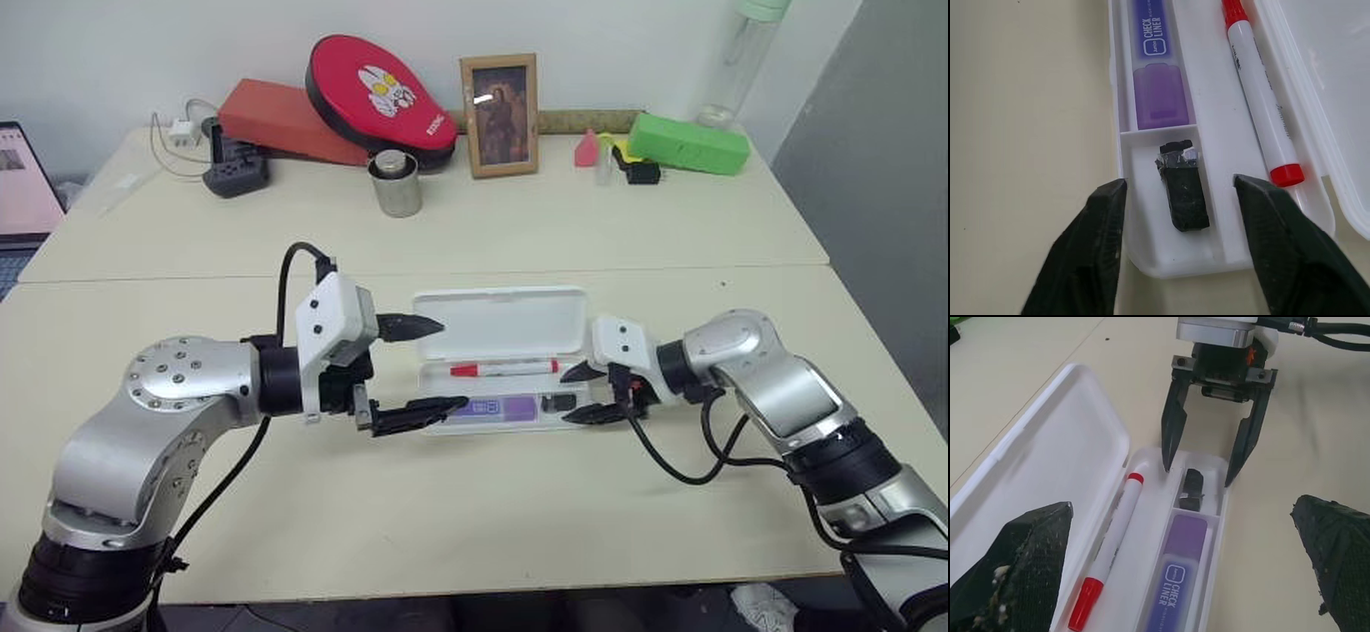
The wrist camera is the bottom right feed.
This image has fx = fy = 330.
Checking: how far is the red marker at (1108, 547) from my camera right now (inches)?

9.5 in

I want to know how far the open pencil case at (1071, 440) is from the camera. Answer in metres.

0.235 m

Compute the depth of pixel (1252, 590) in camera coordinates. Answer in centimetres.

22.4 cm

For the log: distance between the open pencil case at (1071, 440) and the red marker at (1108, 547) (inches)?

3.2 in

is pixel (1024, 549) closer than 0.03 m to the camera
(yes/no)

no

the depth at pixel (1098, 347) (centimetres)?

49.6 cm

